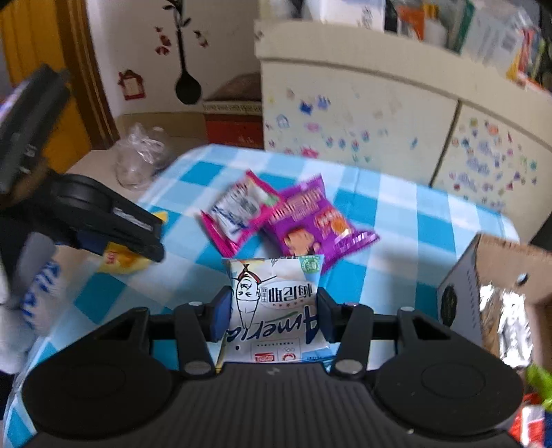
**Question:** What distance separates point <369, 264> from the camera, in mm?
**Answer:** 242

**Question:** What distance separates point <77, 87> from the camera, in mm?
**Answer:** 761

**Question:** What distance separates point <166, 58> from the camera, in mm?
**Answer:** 759

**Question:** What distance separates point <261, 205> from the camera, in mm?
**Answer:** 255

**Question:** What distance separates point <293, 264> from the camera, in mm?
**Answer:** 135

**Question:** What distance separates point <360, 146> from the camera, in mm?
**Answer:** 329

